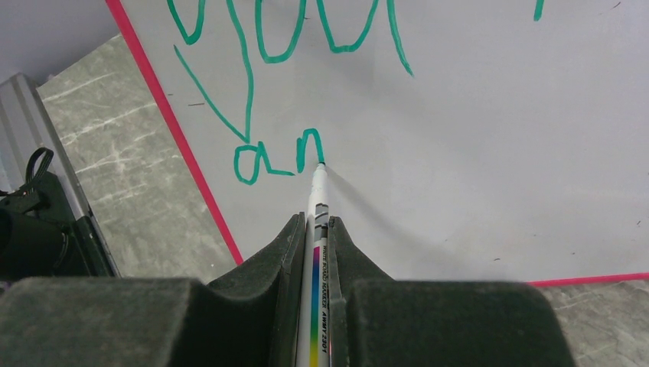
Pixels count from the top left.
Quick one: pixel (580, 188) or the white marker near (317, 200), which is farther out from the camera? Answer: pixel (580, 188)
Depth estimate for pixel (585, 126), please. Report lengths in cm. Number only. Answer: 17.2
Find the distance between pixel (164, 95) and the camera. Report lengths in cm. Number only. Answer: 16.7
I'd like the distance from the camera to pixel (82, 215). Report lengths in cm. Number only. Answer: 36.0
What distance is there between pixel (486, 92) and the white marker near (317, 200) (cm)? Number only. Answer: 9.9
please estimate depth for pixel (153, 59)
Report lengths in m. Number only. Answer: 0.157
